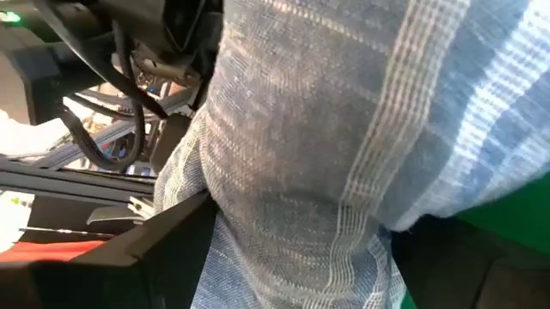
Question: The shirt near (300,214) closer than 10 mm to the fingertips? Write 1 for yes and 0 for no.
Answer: 0

